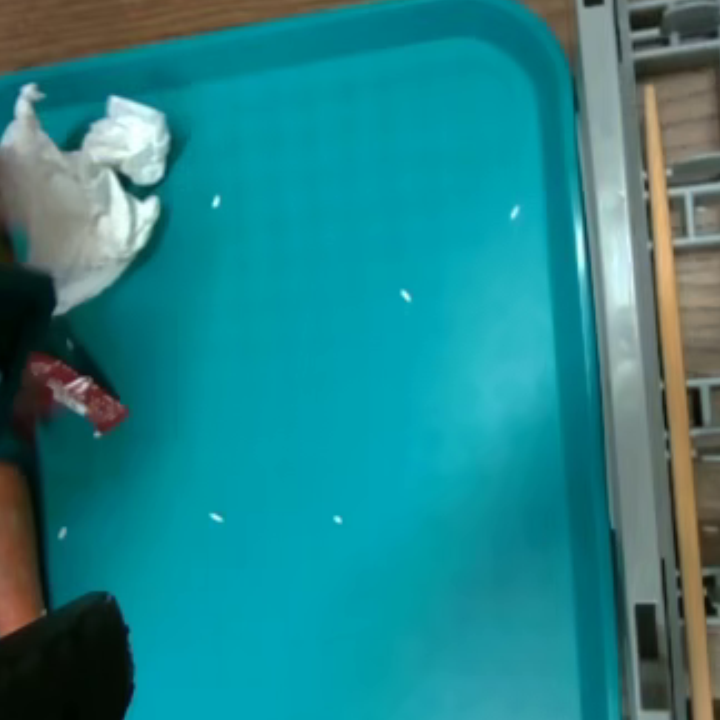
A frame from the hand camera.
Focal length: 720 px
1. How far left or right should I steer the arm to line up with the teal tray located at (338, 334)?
My estimate is 0.058 m left.
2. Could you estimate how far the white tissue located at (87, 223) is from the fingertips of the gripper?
My estimate: 0.285 m.
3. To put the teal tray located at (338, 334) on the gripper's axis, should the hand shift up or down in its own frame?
It's down in the gripper's frame.
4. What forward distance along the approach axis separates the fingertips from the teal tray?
Still 0.218 m.
